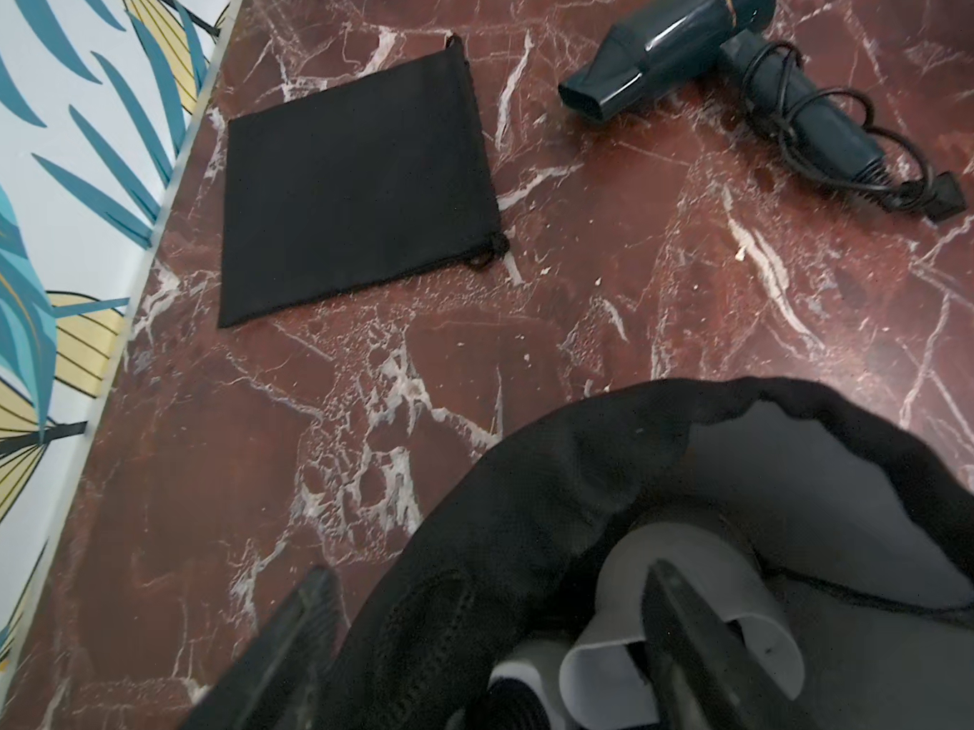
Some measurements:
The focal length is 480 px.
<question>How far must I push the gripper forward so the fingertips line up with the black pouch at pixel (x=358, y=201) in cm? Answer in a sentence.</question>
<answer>I'd say 35 centimeters.</answer>
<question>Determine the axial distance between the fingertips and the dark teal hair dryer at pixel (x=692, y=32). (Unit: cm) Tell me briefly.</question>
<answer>Something like 34 centimeters.</answer>
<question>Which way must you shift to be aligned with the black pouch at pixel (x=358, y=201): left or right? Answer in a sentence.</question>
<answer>That's left.</answer>
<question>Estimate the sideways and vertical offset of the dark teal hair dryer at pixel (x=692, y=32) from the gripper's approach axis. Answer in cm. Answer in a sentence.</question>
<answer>It's 15 centimeters right and 10 centimeters up.</answer>
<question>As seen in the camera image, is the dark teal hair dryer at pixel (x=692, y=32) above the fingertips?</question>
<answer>Yes.</answer>
